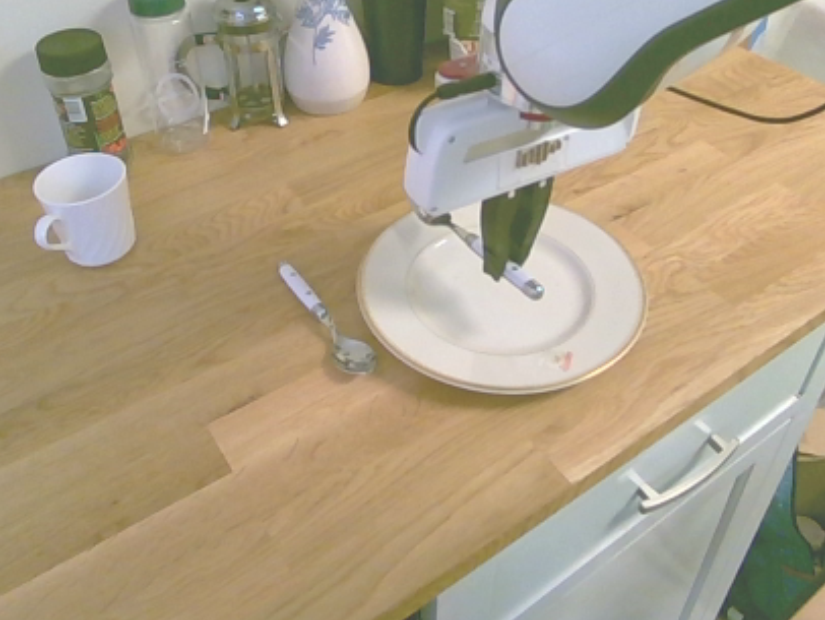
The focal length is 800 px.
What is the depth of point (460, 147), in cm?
54.8
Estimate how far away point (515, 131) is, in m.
0.571
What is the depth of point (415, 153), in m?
0.556
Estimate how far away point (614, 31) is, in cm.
37.2
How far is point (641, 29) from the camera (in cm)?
36.6
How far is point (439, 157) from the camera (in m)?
0.543
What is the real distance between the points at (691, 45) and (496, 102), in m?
0.206
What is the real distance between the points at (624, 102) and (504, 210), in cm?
23.6
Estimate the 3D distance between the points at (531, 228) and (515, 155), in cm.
9.1
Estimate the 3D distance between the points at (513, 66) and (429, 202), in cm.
16.7
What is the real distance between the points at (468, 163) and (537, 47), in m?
0.173
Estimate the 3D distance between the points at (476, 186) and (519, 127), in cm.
5.2
